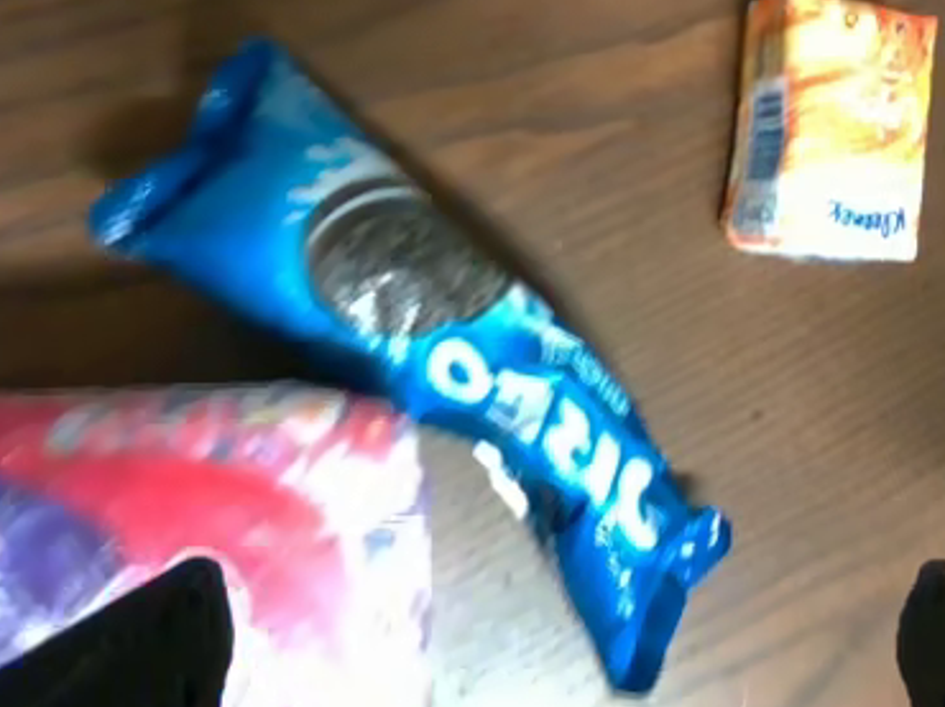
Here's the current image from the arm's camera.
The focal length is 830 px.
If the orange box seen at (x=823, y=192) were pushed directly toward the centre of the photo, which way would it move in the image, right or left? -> Left.
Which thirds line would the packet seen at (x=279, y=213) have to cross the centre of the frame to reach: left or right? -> Right.
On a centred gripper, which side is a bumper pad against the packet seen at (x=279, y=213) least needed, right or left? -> Right.
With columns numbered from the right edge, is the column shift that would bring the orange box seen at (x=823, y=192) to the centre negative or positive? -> Positive.
